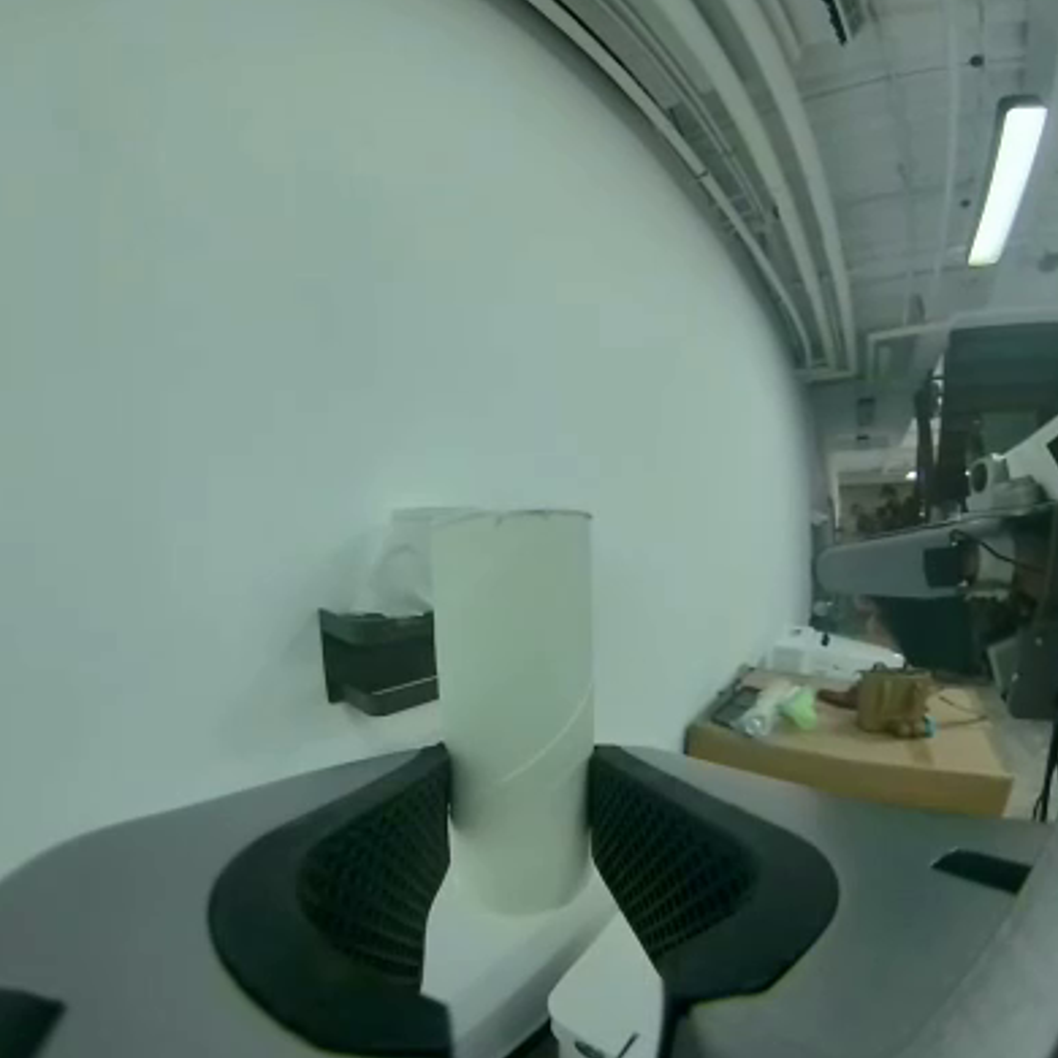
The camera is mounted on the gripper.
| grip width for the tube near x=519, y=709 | 4 centimeters. |
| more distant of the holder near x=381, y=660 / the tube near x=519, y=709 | The holder. |
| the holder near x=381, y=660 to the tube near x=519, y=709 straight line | 34 centimeters. |
